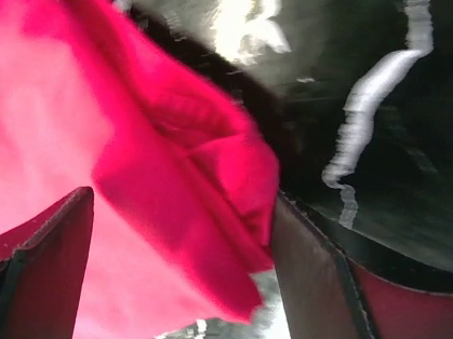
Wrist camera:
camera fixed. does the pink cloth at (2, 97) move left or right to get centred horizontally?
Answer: right
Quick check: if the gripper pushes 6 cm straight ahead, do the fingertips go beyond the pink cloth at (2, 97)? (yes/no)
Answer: yes
